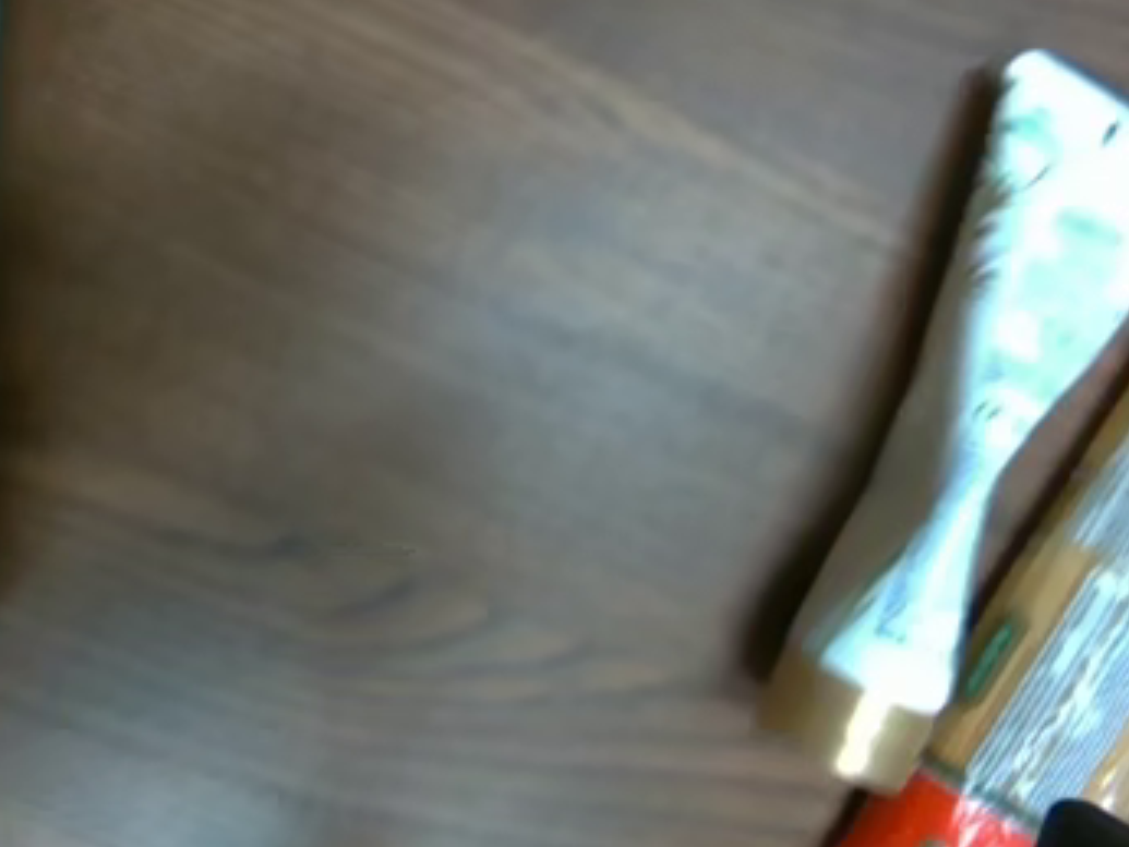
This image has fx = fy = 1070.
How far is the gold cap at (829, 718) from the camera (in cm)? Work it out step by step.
Real size: about 4.6 cm
Edges: (769, 688), (918, 763)
Apparent size = sqrt((918 - 769)^2 + (763 - 688)^2) = 167 px
Depth = focal length * real size / apparent size = 1070 * 4.6 / 167 = 29.5 cm
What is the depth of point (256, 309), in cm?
31.5
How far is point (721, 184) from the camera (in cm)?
32.1
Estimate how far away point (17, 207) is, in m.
0.305
